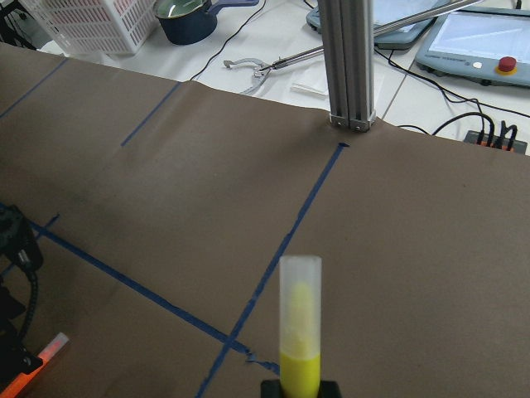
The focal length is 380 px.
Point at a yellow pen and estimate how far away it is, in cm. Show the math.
Position in the image: (301, 271)
Opposite edges: (280, 326), (320, 326)
Span in pixels = 320 - 280 = 40 px
True span ~ 1.4 cm
Distance = focal length * true span / span in pixels = 380 * 1.4 / 40 = 13.3 cm
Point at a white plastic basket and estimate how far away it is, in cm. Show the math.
Position in the image: (85, 26)
Opposite edges: (41, 26), (154, 26)
Span in pixels = 154 - 41 = 113 px
True span ~ 32.4 cm
Distance = focal length * true span / span in pixels = 380 * 32.4 / 113 = 109.0 cm
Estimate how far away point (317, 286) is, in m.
0.136
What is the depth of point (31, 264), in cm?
37.0
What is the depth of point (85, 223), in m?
0.639
